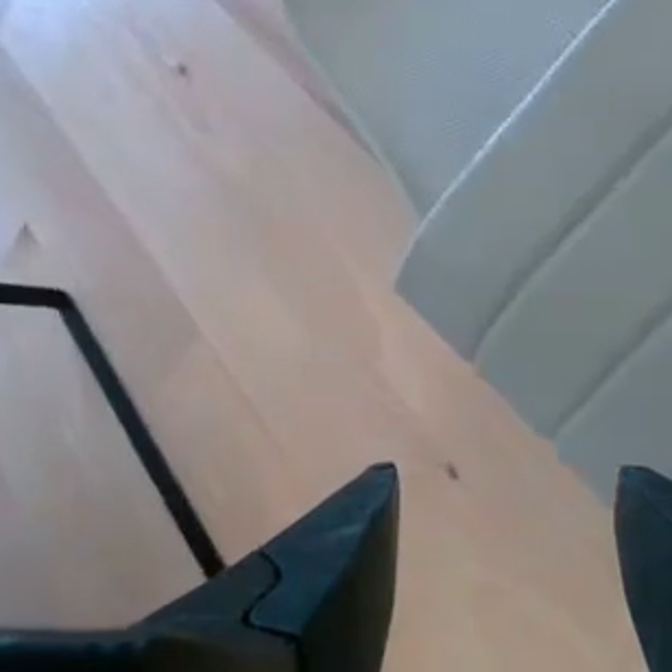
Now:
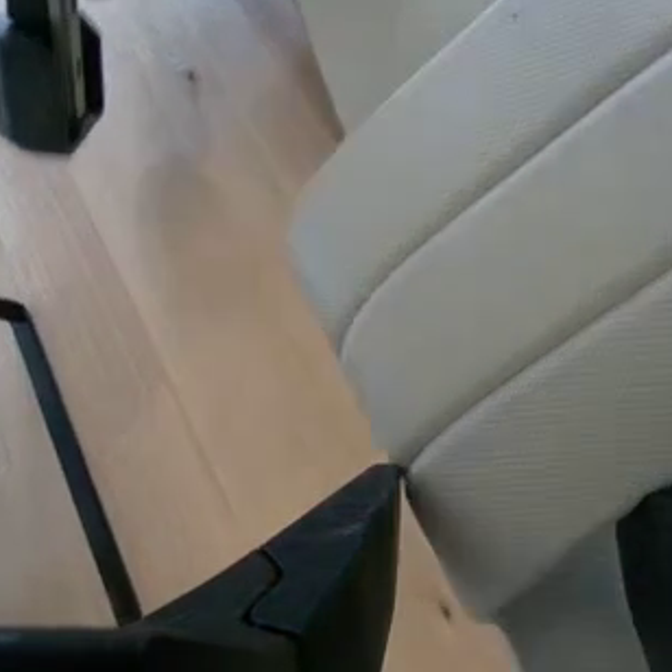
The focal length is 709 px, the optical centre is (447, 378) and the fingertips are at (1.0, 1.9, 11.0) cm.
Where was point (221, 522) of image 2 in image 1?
[274, 463]
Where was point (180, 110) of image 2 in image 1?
[179, 102]
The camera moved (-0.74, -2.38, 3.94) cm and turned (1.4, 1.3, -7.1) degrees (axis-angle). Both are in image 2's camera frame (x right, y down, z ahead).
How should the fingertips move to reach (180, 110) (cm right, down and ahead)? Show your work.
Match in image 1: (179, 102)
Lens distortion: small
With the camera's turn undone = (179, 102) rotated by (-1.4, -1.3, 7.1) degrees = (198, 88)
Disparity in y = 88 − 110 = -22 px
Pixels from centre = 88 − 378 = -290 px
Depth = (focal length × move down − pixels from centre × move ahead) / disparity = (709 × (-2.38) − (-290) × 3.94) / (-22) = (-1687.42 − (-1142.6)) / (-22) = -544.82 / (-22) = 24.8 cm
Right of the camera ≈ -9.4 cm
Down from the camera ≈ -9.5 cm
From the fingertips = (right, down, depth) − fingertips = (-9.4, -9.5, 24.8) − (1.0, 1.9, 11.0) = (-10.4, -11.4, 13.8) cm
Would closing now pinch that exact spot? no
